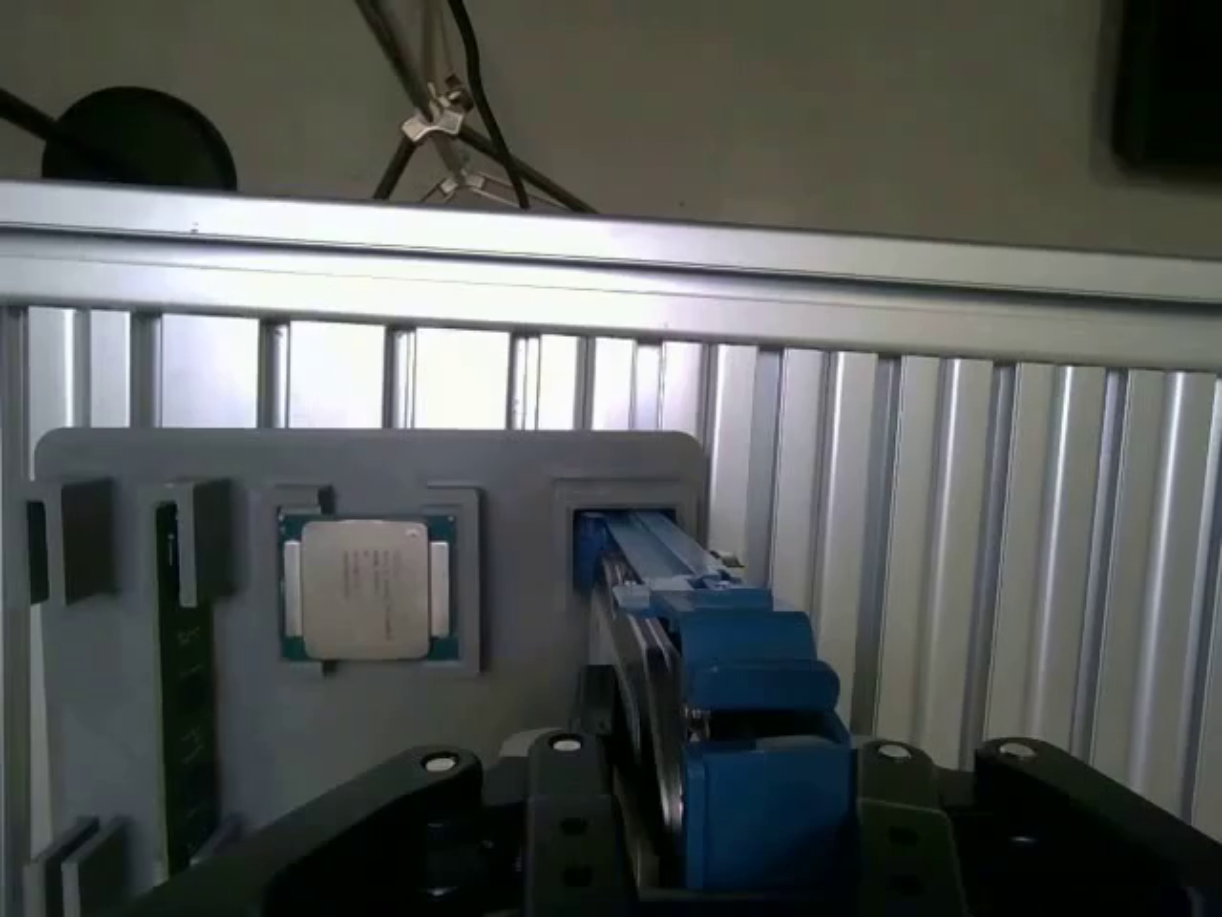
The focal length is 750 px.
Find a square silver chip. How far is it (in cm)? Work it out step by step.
Position in the image: (363, 564)
Endpoints: (364, 520), (364, 660)
Size in pixels = 660 − 520 = 140 px
Physical size ≈ 4.3 cm
Depth = focal length × physical size / size in pixels = 750 × 4.3 / 140 = 23.0 cm
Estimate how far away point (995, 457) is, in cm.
25.4
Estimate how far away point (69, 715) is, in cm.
23.5
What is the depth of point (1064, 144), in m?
1.094
